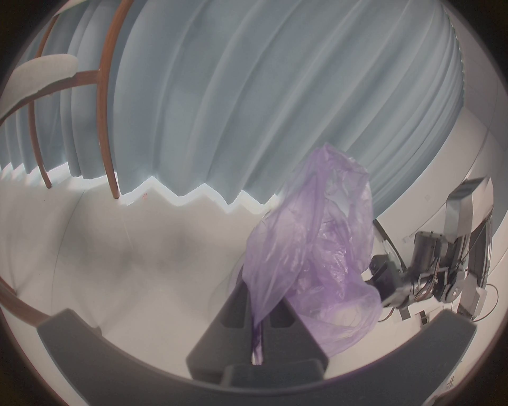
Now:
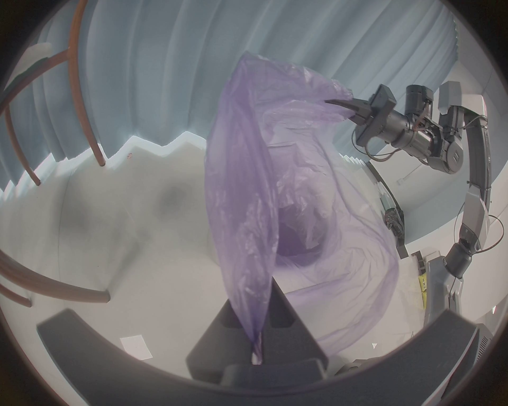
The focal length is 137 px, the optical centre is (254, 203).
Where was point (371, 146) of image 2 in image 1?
[378, 205]
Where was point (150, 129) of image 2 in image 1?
[171, 177]
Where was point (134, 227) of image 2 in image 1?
[137, 274]
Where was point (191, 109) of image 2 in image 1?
[213, 164]
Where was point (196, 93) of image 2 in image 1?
[220, 151]
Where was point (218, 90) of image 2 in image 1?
[242, 153]
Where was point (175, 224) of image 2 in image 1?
[178, 280]
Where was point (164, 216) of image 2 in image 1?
[169, 270]
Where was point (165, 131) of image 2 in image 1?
[184, 183]
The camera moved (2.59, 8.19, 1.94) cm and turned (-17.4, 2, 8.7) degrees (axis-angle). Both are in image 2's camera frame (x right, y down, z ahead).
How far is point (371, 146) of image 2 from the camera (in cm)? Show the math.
Same point in image 1: (378, 205)
Lens distortion: too large to triangulate
Depth by eye ≈ 126.0 cm
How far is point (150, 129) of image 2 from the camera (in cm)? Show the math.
Same point in image 1: (171, 177)
Lens distortion: too large to triangulate
Depth by eye ≈ 36.5 cm
